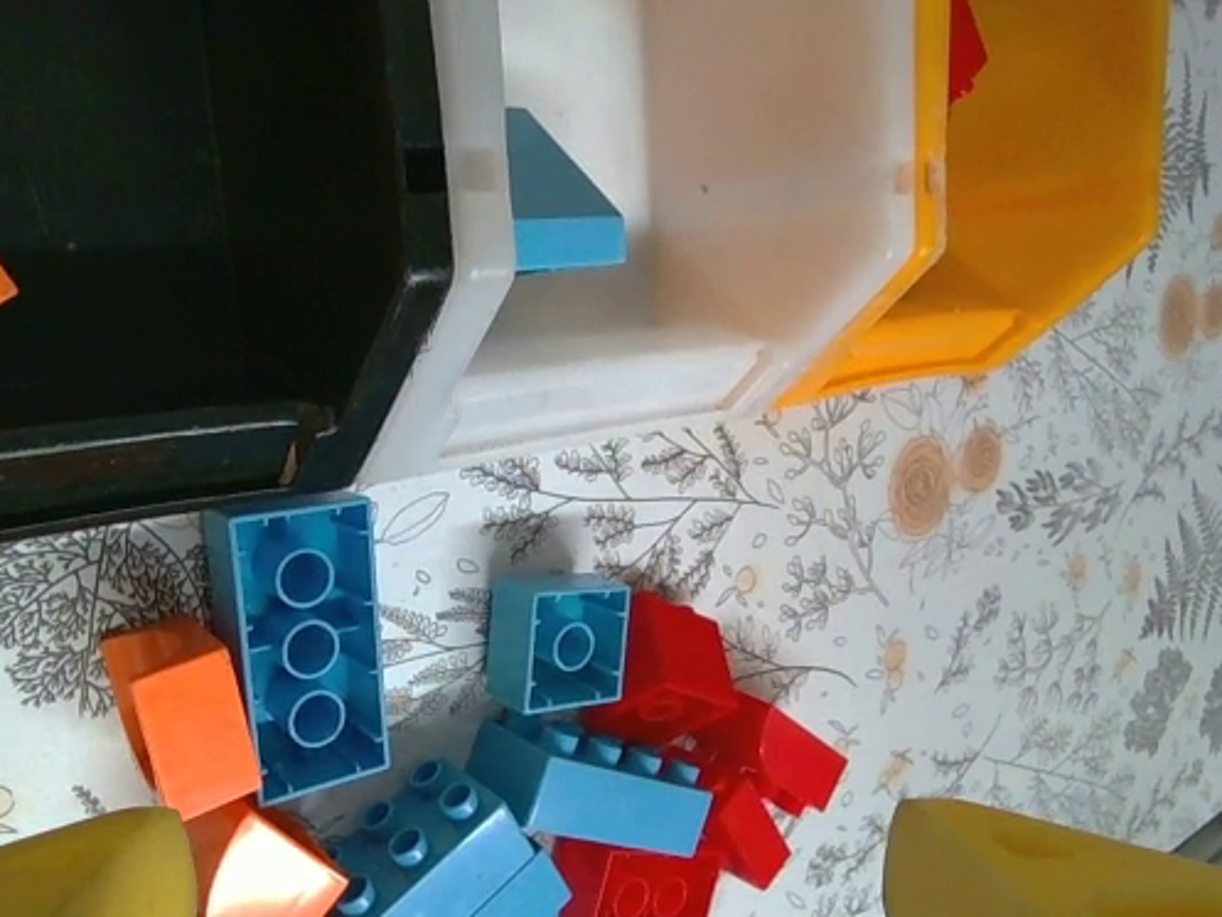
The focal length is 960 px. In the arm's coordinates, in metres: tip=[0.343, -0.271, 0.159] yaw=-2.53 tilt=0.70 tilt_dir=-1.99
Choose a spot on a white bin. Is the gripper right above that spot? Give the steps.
White bin: pixel (588, 372)
Where the gripper would land: (159, 598)
Gap right in the image ≈ 0.082 m
Gap up in the image ≈ 0.047 m
Image right, in the arm's axes = (cos(yaw), sin(yaw)) = (cos(-2.53), sin(-2.53)) = (-0.819, -0.574)
Image up, in the arm's axes = (-sin(yaw), cos(yaw)) = (0.574, -0.819)
Move = gap right · image right + gap up · image up = 0.082 · (-0.819, -0.574) + 0.047 · (0.574, -0.819) = (-0.040, -0.086) m
Target = tip + move = (0.343, -0.271) + (-0.040, -0.086) = (0.303, -0.357) m
Distance to move = √((-0.040)² + (-0.086)²) = 0.095 m
Lined up (within 0.02 m)? 0.095 ≥ 0.02, so no
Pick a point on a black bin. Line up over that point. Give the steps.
Black bin: pixel (97, 458)
Where the gripper would land: (159, 598)
Gap right in the image ≈ -0.019 m
Gap up in the image ≈ 0.034 m
Image right, in the arm's axes = (cos(yaw), sin(yaw)) = (cos(-2.53), sin(-2.53)) = (-0.819, -0.574)
Image up, in the arm's axes = (-sin(yaw), cos(yaw)) = (0.574, -0.819)
Move = gap right · image right + gap up · image up = -0.019 · (-0.819, -0.574) + 0.034 · (0.574, -0.819) = (0.035, -0.017) m
Target = tip + move = (0.343, -0.271) + (0.035, -0.017) = (0.378, -0.288) m
Distance to move = √(0.035² + (-0.017)²) = 0.039 m
Already lined up (within 0.02 m)? 0.039 ≥ 0.02, so no
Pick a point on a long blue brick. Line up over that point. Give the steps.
Long blue brick: pixel (298, 642)
Where the gripper would land: (159, 598)
Gap right in the image ≈ 0.026 m
Gap up in the image ≈ -0.011 m
Image right, in the arm's axes = (cos(yaw), sin(yaw)) = (cos(-2.53), sin(-2.53)) = (-0.819, -0.574)
Image up, in the arm's axes = (-sin(yaw), cos(yaw)) = (0.574, -0.819)
Move = gap right · image right + gap up · image up = 0.026 · (-0.819, -0.574) + (-0.011) · (0.574, -0.819) = (-0.028, -0.006) m
Target = tip + move = (0.343, -0.271) + (-0.028, -0.006) = (0.315, -0.277) m
Distance to move = √((-0.028)² + (-0.006)²) = 0.029 m
Already lined up (within 0.02 m)? 0.029 ≥ 0.02, so no
